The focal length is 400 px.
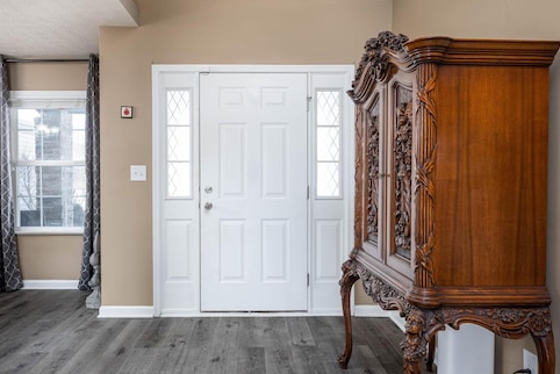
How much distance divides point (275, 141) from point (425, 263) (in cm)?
204

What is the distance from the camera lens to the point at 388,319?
3409mm

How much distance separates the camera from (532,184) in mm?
1581

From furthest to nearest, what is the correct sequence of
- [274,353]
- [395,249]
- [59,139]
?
[59,139] > [274,353] > [395,249]

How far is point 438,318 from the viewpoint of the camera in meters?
1.54

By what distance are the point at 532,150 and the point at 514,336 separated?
699mm

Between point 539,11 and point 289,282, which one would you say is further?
point 289,282

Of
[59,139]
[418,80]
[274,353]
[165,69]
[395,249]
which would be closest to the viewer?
[418,80]

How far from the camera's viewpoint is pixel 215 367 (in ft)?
8.11

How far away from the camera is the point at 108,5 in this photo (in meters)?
2.86

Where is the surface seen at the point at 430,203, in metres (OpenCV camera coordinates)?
(0.55, 0.06, 1.52)

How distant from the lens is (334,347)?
2.79 m

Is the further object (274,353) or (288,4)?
(288,4)

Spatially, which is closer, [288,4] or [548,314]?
[548,314]

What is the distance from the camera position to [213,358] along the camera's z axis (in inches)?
102

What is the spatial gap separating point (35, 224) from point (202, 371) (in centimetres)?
287

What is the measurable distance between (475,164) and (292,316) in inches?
89.4

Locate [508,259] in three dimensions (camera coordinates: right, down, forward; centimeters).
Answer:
(85, 27, 158)

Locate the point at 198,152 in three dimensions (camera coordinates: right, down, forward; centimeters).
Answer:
(-69, -29, 334)

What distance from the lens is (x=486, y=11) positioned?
208cm

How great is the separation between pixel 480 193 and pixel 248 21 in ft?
8.09

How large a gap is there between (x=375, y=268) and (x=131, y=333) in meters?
1.98

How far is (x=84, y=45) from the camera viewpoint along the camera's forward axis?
3.73 m
